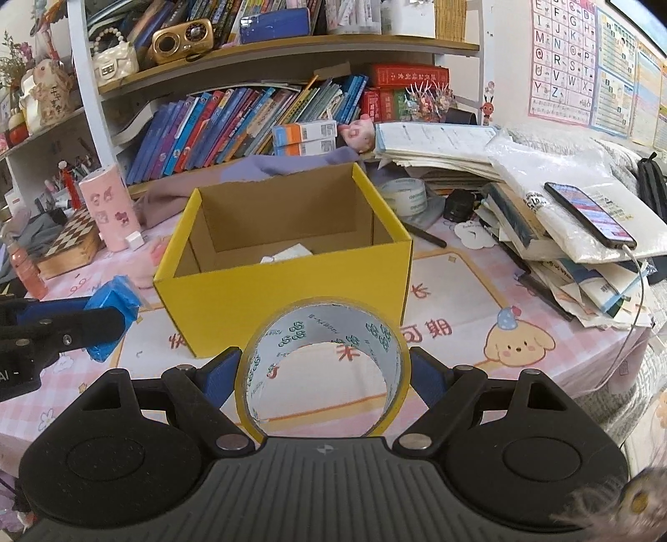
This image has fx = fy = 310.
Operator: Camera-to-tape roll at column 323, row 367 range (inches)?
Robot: Maybe 12.3 in.
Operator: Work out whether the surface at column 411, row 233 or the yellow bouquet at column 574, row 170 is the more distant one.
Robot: This image doesn't seem to have a yellow bouquet in it.
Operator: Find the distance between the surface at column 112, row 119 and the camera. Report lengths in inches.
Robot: The camera is 22.1 in from the surface at column 112, row 119.
